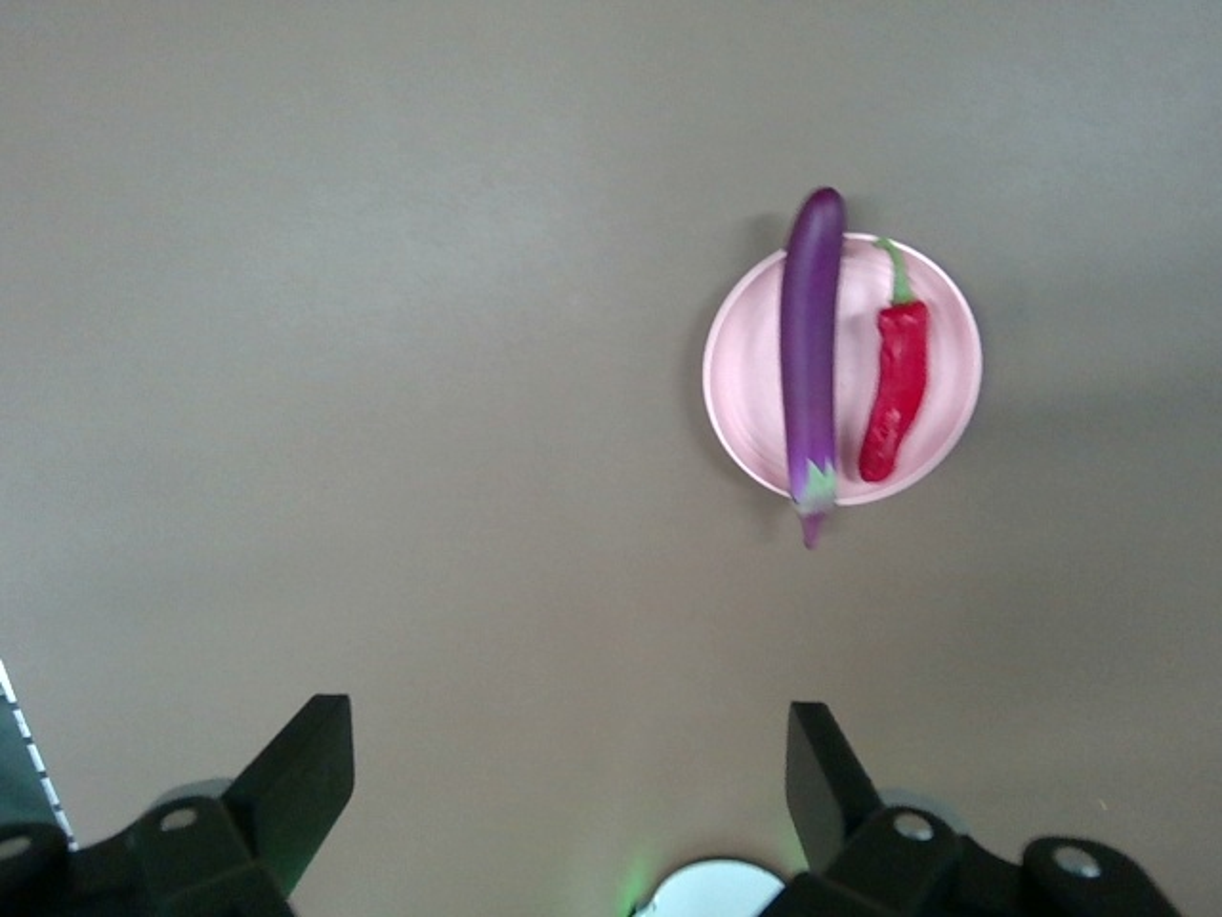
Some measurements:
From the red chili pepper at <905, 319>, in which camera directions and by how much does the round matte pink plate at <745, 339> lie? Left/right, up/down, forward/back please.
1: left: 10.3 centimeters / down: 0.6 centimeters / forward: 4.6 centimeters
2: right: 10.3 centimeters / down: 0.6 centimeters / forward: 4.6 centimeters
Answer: 1
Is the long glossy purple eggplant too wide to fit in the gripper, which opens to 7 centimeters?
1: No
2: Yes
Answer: 1
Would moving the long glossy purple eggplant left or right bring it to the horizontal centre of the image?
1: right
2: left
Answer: 2
